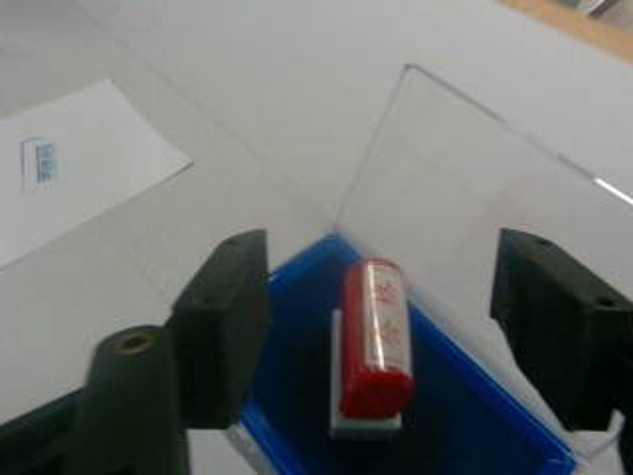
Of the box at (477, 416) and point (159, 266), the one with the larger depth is point (159, 266).
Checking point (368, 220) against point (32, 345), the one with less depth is point (32, 345).
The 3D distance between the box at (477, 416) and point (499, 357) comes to 3.9 cm.
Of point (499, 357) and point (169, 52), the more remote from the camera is point (169, 52).
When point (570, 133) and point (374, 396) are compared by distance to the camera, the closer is point (374, 396).
